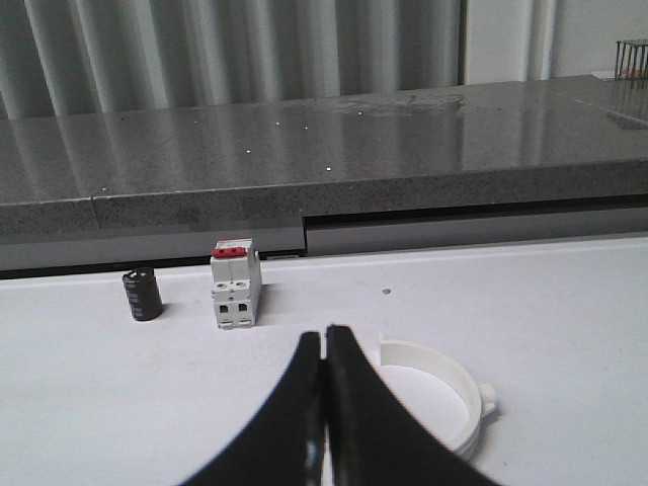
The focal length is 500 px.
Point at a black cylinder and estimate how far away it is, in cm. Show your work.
Pixel: (140, 284)
Edges: (136, 268), (149, 319)
Size in the image = √((149 - 136)² + (319 - 268)²) = 53 px
Physical size ≈ 5.2 cm
Depth = focal length × physical size / size in the image = 500 × 5.2 / 53 = 49.1 cm
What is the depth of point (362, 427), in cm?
7.4
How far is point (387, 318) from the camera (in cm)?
47.0
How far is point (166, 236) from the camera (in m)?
0.580
